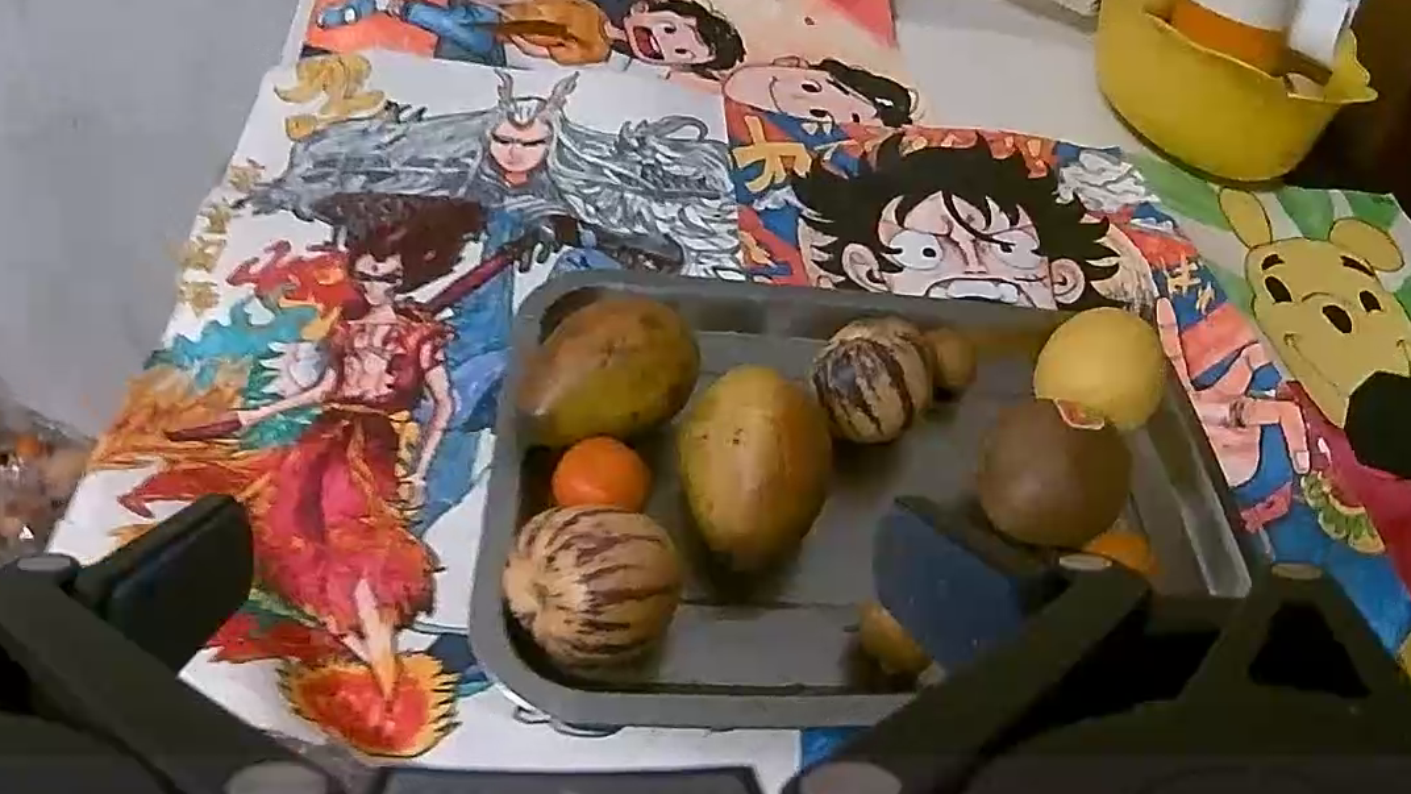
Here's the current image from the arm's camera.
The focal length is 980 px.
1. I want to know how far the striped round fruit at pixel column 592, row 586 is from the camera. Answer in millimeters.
approx. 267mm
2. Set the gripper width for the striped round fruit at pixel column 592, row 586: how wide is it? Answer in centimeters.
approx. 5.2cm
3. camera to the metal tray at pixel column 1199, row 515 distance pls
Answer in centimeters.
approx. 33.5cm
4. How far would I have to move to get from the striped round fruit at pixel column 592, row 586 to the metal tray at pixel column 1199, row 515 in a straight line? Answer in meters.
approx. 0.268m
